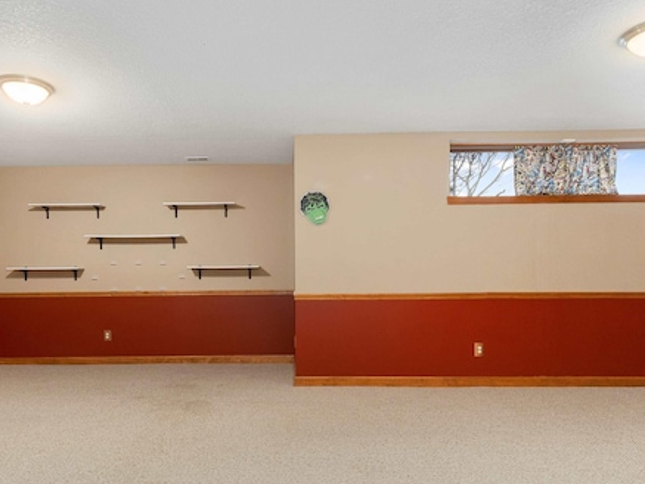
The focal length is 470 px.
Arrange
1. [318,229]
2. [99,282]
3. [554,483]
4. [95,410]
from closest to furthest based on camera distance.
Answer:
1. [554,483]
2. [95,410]
3. [318,229]
4. [99,282]

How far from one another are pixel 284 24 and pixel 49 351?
519cm

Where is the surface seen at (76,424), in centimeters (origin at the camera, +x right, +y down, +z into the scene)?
(-191, 141, 338)

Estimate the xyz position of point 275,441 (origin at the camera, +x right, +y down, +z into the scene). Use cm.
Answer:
(-33, 138, 313)

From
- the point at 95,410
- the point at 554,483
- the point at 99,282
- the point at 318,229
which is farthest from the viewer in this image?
the point at 99,282

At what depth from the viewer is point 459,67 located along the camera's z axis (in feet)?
11.4

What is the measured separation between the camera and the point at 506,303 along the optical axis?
16.5 feet

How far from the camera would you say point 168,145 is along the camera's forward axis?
204 inches

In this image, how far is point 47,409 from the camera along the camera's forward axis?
3.75 meters

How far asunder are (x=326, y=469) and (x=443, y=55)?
2721mm

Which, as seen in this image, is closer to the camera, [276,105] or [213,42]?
[213,42]

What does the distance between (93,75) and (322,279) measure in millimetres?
2809

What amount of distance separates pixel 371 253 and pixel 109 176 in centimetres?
358

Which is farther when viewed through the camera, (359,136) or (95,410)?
(359,136)

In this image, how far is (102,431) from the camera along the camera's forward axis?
10.6ft

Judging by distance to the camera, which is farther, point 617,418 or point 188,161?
point 188,161

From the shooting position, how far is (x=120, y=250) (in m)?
5.95

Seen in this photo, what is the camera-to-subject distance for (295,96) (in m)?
3.89

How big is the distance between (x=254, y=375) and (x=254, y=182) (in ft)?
8.20

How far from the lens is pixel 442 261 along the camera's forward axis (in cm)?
503

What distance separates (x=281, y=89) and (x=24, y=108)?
2209 mm

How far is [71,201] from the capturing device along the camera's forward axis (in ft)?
19.4

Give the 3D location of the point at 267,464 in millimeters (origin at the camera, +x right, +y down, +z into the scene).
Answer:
(-334, 1349, 2743)
